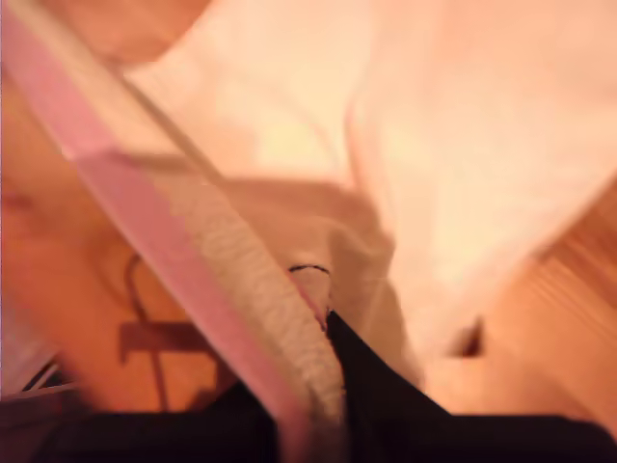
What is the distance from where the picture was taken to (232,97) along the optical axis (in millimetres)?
243

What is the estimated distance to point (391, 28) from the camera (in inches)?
9.26

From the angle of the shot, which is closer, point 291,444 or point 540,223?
point 291,444

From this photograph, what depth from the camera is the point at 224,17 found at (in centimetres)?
24.4

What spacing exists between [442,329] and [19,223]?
23.5 cm

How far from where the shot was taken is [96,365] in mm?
235

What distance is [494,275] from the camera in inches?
8.70

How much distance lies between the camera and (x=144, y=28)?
0.812 feet

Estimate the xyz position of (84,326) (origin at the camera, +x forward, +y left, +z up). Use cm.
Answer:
(23.7, 12.3, -5.1)

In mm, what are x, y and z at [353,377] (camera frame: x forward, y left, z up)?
(91, -8, -30)

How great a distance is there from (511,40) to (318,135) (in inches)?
4.37

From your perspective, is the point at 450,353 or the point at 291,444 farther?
the point at 450,353

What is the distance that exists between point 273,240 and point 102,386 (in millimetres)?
118

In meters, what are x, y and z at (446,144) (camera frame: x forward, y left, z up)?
(0.229, -0.069, 0.045)

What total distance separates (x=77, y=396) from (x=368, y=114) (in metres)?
0.216

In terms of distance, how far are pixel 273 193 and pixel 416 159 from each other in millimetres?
79

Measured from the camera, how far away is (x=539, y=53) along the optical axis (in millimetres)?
228

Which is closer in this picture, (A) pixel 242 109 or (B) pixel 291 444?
(B) pixel 291 444

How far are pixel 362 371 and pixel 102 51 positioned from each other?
0.791ft

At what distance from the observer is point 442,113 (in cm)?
23.0

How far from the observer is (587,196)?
8.67 inches
